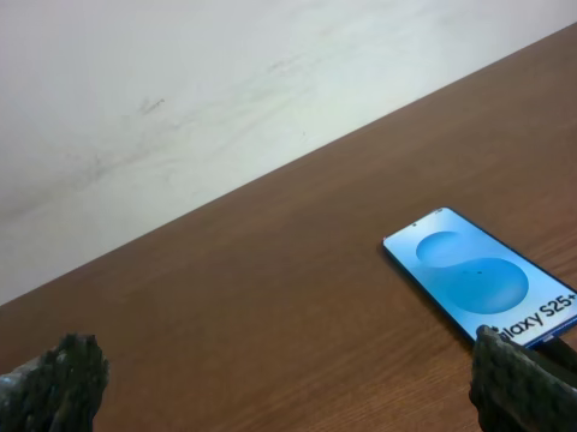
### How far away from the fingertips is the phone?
24 cm

